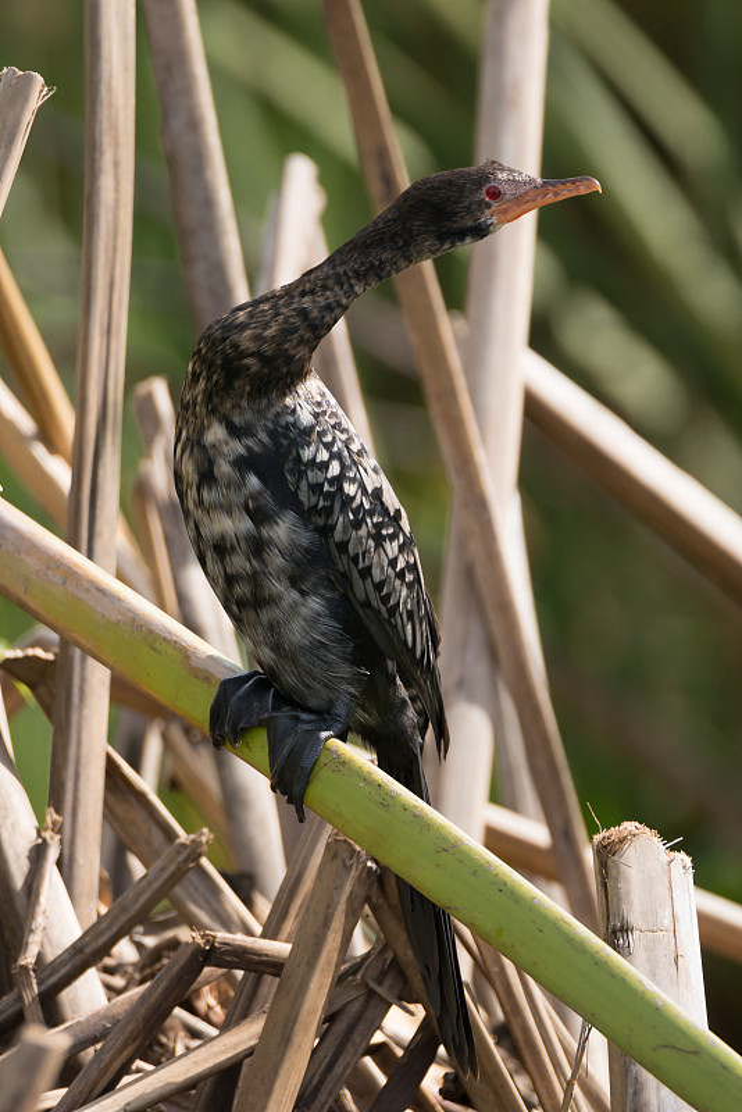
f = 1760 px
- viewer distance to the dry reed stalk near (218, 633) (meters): 0.804
